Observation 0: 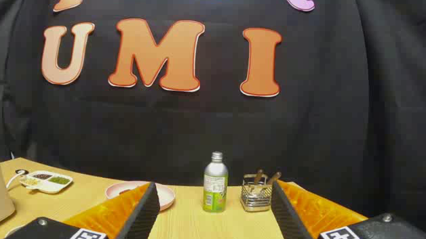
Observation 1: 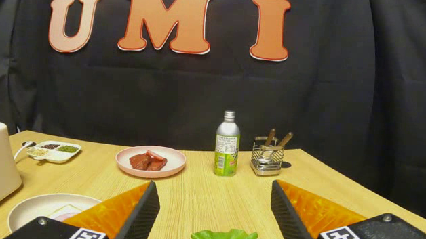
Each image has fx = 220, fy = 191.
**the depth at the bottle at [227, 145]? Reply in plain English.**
The bottle at [227, 145] has a depth from the camera of 56.7 cm.

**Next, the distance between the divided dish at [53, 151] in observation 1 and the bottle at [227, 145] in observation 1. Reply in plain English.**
The estimated distance from the bottle at [227, 145] in observation 1 to the divided dish at [53, 151] in observation 1 is 53.8 cm.

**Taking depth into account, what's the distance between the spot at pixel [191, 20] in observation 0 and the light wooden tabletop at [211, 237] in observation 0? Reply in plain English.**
From the spot at pixel [191, 20] in observation 0 to the light wooden tabletop at [211, 237] in observation 0 it is 85.6 cm.

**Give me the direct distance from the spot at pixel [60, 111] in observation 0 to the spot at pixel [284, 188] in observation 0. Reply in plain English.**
Between the spot at pixel [60, 111] in observation 0 and the spot at pixel [284, 188] in observation 0, the distance is 103.8 cm.

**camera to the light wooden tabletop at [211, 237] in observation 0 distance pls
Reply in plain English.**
The z-distance from the camera to the light wooden tabletop at [211, 237] in observation 0 is 43.9 cm.

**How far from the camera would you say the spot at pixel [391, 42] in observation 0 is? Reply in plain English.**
The spot at pixel [391, 42] in observation 0 is at a depth of 66.0 cm.

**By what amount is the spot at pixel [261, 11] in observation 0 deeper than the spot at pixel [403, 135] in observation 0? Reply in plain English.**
Taking the spot at pixel [403, 135] in observation 0 as the reference, the spot at pixel [261, 11] in observation 0 is farther away by 19.4 cm.

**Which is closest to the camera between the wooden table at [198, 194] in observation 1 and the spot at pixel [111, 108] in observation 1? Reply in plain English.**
Between the spot at pixel [111, 108] in observation 1 and the wooden table at [198, 194] in observation 1, the nearer to the camera turns out to be the wooden table at [198, 194] in observation 1.

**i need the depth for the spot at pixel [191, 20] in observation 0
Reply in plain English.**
By my estimate, the spot at pixel [191, 20] in observation 0 is 80.7 cm from the camera.

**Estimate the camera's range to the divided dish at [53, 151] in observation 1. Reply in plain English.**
The depth of the divided dish at [53, 151] in observation 1 is 56.7 cm.

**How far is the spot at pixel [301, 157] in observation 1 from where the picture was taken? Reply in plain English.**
The depth of the spot at pixel [301, 157] in observation 1 is 71.6 cm.

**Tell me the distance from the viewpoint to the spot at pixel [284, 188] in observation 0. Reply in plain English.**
By my estimate, the spot at pixel [284, 188] in observation 0 is 13.6 cm from the camera.

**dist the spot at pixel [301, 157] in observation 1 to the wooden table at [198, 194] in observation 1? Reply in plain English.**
The segment joining the spot at pixel [301, 157] in observation 1 and the wooden table at [198, 194] in observation 1 has a length of 40.4 cm.

